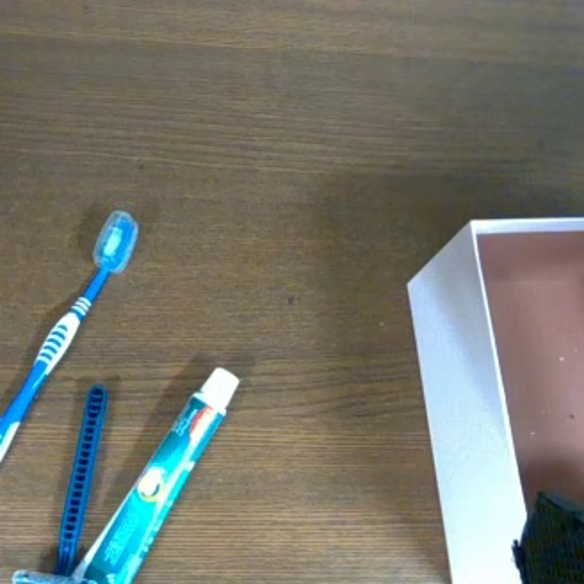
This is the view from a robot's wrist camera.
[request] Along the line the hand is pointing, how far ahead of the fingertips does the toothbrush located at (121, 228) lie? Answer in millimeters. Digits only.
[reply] 271
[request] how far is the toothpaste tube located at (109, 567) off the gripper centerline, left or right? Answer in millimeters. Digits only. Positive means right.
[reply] -72
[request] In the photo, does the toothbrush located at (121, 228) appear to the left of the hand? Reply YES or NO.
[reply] YES
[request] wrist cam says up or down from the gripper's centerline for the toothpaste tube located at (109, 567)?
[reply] down
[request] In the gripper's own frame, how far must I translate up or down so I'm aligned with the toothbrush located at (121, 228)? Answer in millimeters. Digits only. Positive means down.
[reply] 33
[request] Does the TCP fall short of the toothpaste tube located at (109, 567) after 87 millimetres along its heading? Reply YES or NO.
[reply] YES
